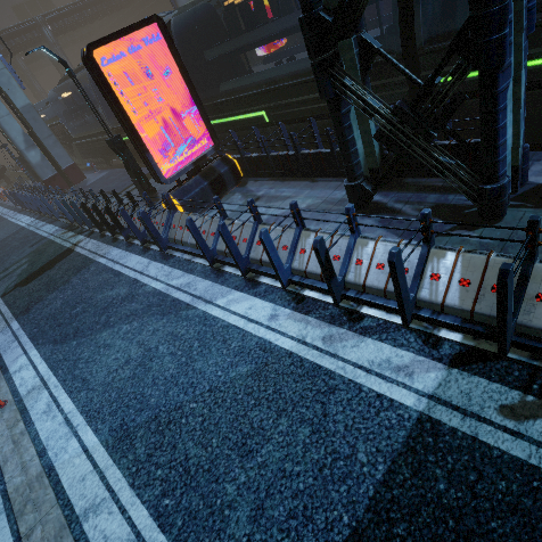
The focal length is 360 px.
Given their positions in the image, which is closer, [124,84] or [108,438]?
[108,438]

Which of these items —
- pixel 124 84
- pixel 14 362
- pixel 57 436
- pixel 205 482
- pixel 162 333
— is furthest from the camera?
pixel 124 84

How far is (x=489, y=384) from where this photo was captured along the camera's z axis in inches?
161

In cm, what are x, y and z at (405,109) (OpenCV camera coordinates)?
(215, -256, 597)

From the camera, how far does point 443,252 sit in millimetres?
4969

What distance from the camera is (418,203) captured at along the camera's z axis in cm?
741

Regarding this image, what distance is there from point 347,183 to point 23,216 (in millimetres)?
21737

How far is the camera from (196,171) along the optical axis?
11379mm

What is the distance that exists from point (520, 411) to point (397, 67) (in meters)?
5.88

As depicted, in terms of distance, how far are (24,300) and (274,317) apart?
368 inches

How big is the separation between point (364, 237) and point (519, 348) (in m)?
2.59

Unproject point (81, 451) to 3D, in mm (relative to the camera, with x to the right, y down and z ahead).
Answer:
(-2977, 2837, 5552)

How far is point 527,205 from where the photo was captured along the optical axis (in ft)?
20.2

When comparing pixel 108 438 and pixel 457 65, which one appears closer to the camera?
pixel 108 438

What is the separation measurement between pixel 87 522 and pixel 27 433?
2.64 m

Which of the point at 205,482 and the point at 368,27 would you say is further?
the point at 368,27

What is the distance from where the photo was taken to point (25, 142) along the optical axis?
67.5ft

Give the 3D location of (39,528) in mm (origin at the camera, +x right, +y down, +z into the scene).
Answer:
(-3130, 3485, 4723)

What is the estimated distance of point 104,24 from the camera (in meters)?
55.9

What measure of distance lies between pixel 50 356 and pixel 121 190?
11.3m

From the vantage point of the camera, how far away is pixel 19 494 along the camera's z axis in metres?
5.30

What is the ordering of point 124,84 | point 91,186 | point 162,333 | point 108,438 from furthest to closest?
point 91,186
point 124,84
point 162,333
point 108,438

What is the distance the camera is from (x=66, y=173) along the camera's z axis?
872 inches
